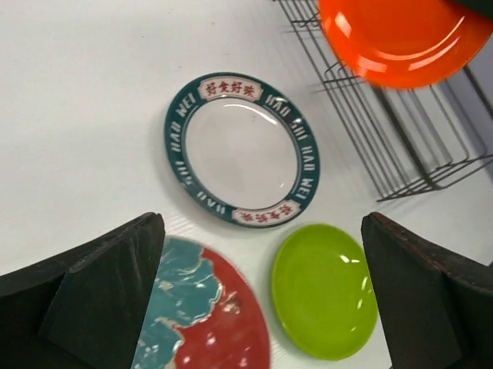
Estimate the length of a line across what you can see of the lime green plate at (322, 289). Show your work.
True size ≈ 14.8 cm
Edge pixels: (306, 227), (339, 359)
Apparent size = sqrt((339 - 306)^2 + (359 - 227)^2) = 136 px
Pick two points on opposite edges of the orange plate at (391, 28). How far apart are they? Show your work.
True size ≈ 13.1 cm
Edge pixels: (321, 18), (486, 18)
Apparent size = 486 - 321 = 165 px
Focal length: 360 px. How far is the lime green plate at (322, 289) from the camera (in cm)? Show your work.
Distance = focal length * true size / apparent size = 360 * 14.8 / 136 = 39.2 cm
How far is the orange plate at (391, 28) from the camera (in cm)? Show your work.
Distance = focal length * true size / apparent size = 360 * 13.1 / 165 = 28.6 cm
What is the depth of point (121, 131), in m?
0.372
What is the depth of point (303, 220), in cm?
44.7
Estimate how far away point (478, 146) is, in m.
0.745
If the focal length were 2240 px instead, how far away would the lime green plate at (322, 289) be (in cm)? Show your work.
Distance = focal length * true size / apparent size = 2240 * 14.8 / 136 = 243.8 cm
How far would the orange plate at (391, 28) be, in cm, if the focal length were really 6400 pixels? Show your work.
Distance = focal length * true size / apparent size = 6400 * 13.1 / 165 = 508.1 cm
